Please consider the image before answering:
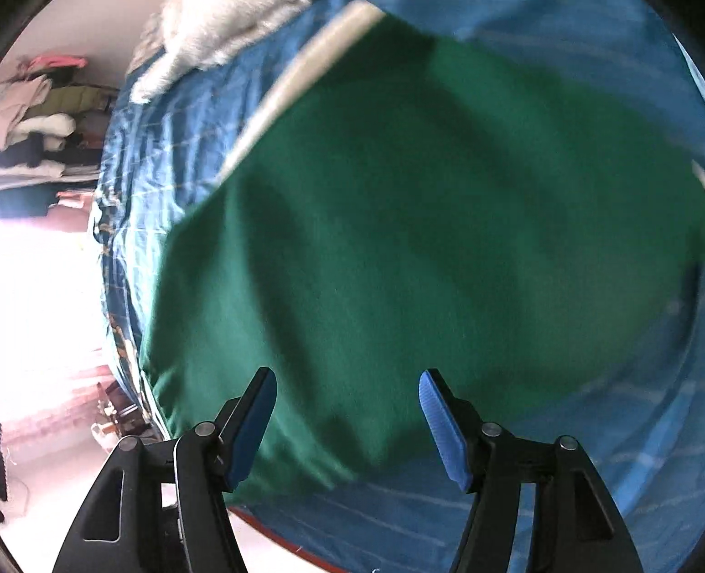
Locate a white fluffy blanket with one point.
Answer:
[222, 32]

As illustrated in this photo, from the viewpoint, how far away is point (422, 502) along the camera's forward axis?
0.220 meters

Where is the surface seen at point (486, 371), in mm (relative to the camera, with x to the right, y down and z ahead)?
(93, 58, 173)

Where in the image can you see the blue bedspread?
(638, 455)

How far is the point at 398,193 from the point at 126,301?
0.653m

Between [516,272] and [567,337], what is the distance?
0.203ft

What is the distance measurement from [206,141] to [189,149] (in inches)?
1.75

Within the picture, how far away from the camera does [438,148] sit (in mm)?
171

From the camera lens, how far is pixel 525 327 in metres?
0.163

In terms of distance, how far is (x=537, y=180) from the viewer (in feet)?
0.492

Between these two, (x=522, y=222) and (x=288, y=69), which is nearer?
(x=522, y=222)

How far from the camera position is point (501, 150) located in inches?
6.18

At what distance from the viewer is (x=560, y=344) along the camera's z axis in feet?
0.507

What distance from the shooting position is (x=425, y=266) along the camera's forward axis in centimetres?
18.1

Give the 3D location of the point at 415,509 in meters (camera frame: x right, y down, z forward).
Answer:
(0.068, 0.234, 0.222)

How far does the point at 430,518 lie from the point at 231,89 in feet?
1.870

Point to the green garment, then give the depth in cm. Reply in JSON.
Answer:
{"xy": [418, 228], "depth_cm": 18.1}

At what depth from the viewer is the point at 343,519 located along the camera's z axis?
25.4 centimetres

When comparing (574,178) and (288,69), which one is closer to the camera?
(574,178)
